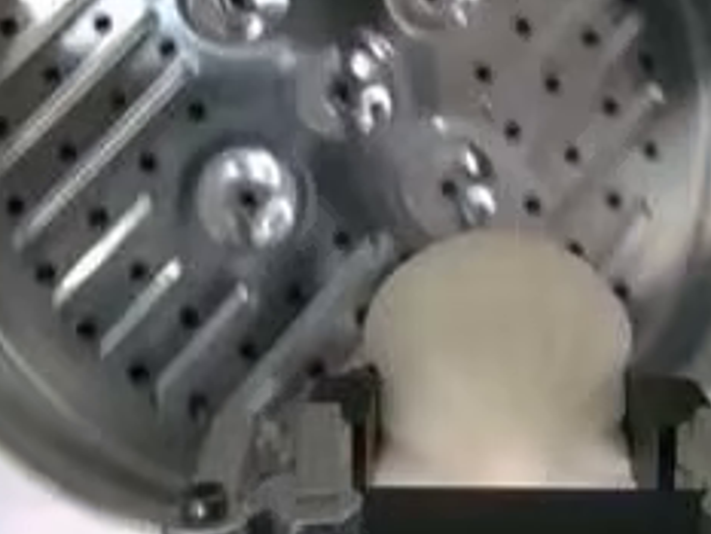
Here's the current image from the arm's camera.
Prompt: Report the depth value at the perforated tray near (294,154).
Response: 36.2 centimetres

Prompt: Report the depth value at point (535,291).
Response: 22.5 centimetres

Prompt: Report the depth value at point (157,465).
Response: 33.6 centimetres

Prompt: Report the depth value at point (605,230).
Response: 36.6 centimetres

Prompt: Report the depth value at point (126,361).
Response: 34.9 centimetres

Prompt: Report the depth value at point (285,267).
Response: 35.9 centimetres

